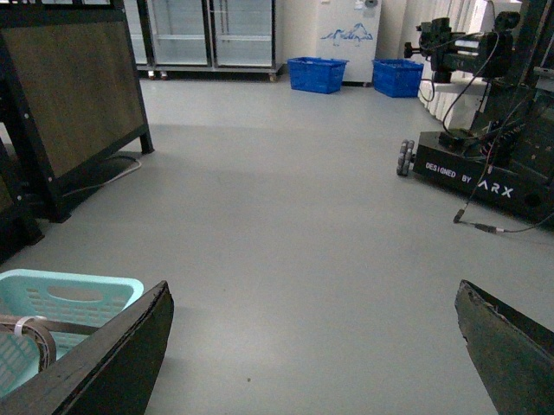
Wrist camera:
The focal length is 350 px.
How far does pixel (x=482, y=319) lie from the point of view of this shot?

roughly 0.085 meters

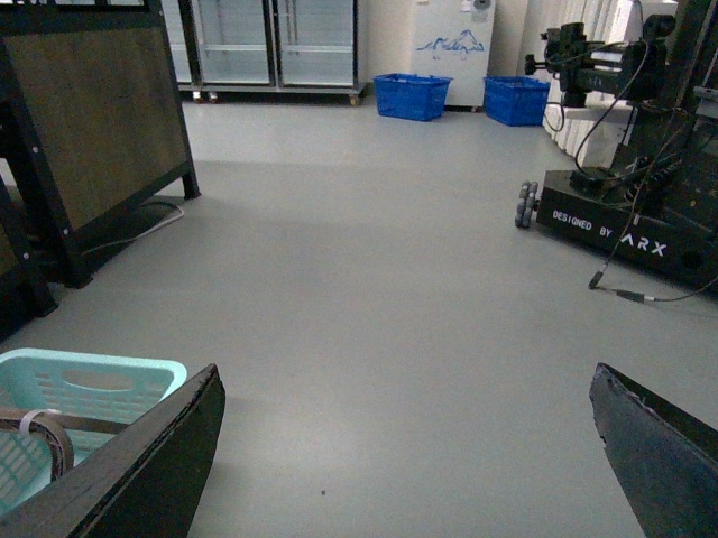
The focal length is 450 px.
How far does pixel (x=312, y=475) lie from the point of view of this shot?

roughly 0.686 meters

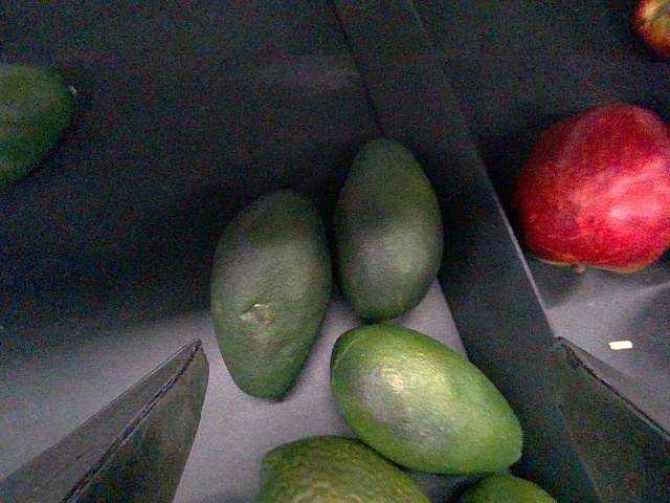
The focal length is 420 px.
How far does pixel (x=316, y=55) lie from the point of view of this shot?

roughly 0.285 meters

